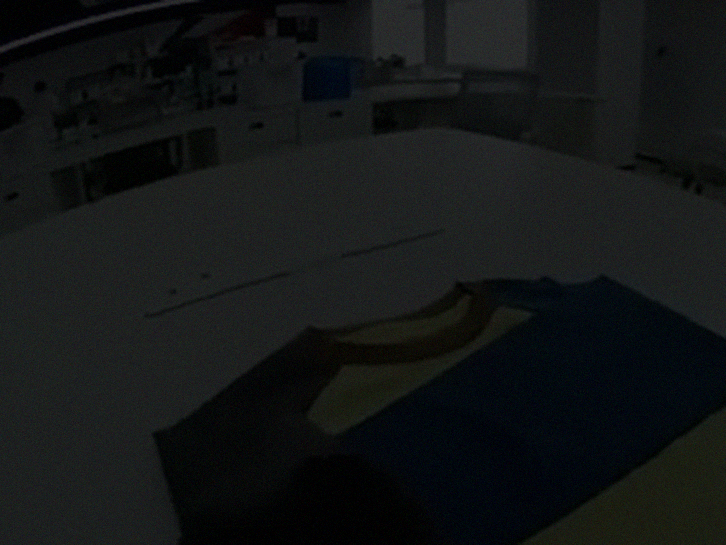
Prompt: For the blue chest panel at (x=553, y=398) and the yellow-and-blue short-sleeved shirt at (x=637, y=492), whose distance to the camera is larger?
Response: the blue chest panel

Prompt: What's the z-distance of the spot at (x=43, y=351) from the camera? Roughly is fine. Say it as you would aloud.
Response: thirty-five centimetres

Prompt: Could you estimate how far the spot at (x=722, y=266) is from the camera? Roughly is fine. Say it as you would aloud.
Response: thirty-nine centimetres

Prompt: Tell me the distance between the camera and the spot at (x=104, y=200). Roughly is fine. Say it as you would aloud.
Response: eighty-four centimetres

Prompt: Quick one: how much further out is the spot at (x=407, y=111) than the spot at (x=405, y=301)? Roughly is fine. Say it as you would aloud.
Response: two hundred sixty centimetres

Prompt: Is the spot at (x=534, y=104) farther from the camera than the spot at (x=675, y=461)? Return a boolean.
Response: true

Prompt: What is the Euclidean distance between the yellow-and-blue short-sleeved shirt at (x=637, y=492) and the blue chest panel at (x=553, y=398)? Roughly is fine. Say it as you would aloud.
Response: seven centimetres

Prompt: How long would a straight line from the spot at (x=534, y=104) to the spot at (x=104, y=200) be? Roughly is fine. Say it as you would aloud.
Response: two hundred twenty-seven centimetres

